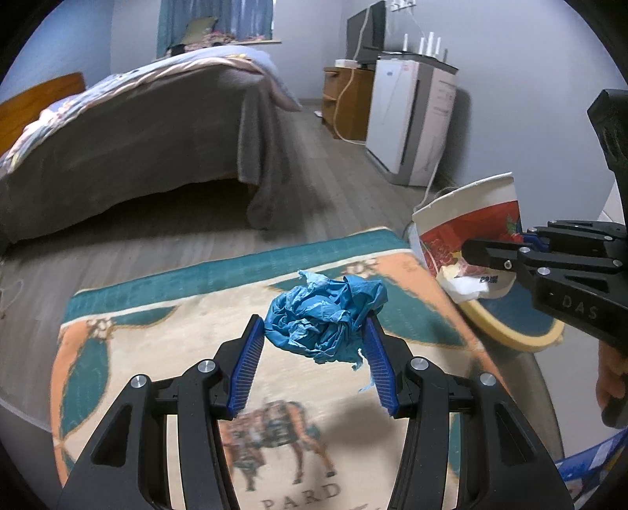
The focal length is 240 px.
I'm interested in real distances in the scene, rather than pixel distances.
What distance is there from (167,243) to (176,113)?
0.39m

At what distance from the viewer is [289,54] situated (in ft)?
7.00

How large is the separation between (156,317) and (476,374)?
0.34 metres

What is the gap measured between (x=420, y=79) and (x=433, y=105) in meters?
0.12

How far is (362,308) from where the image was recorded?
0.11 m

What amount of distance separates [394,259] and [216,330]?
22.9 centimetres

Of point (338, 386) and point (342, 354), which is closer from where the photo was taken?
point (342, 354)

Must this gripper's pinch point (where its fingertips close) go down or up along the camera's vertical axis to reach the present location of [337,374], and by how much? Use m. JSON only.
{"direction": "down", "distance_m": 0.070}

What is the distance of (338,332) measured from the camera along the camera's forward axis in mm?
105

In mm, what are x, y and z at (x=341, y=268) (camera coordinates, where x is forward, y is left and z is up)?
(281, -31, -11)

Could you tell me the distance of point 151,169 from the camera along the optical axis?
56.3 centimetres

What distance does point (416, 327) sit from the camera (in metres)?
0.23

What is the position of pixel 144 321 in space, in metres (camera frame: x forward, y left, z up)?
(0.212, 0.188, -0.069)

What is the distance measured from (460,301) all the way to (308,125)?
188.2 centimetres

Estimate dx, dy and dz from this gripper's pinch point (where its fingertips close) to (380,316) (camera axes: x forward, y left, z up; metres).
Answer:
(0.111, -0.070, -0.025)

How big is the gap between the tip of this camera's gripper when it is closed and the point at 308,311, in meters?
0.02

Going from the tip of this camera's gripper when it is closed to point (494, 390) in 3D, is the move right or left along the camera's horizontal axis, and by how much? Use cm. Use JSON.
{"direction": "right", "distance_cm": 5.8}

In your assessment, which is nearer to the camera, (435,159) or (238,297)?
(238,297)

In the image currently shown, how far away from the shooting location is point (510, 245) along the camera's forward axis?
10.9cm

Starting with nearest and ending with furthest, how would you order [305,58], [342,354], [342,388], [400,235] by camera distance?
[342,354] → [342,388] → [400,235] → [305,58]

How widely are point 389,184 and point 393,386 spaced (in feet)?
3.45

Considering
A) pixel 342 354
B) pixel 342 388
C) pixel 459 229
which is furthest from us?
pixel 342 388

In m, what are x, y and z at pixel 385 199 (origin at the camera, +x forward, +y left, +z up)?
(0.895, -0.276, 0.233)

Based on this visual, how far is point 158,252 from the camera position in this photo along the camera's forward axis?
615mm

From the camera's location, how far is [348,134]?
1421 millimetres

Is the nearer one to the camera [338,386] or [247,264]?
[338,386]

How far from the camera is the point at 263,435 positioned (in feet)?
0.52
